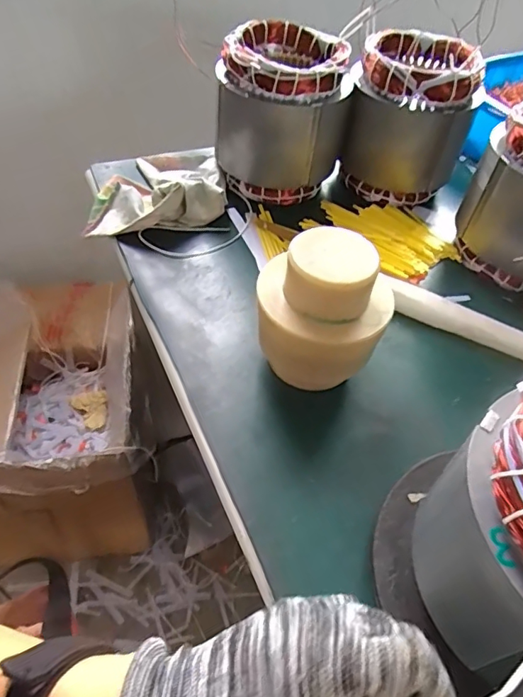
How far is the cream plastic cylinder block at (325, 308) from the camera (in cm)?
42.9
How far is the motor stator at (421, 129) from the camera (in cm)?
64.3
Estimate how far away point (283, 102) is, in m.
0.56
